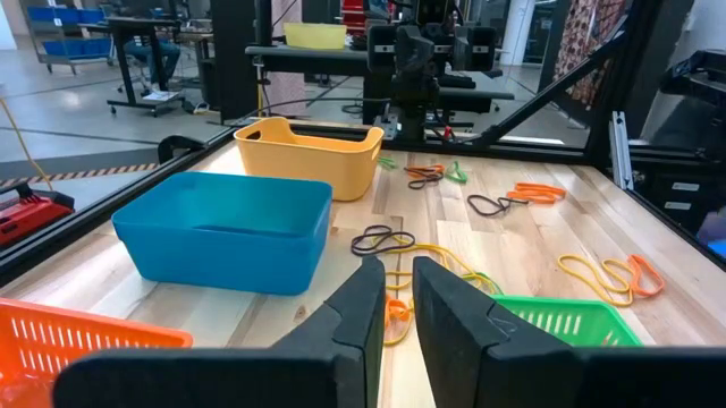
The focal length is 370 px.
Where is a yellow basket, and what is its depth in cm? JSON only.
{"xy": [286, 154], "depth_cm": 49.5}
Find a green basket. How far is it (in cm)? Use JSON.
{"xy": [583, 322], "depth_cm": 26.4}
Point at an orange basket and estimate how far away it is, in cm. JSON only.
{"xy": [49, 334], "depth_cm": 23.6}
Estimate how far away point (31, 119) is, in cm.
370.7
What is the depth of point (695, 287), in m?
0.378
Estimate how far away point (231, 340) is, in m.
0.292
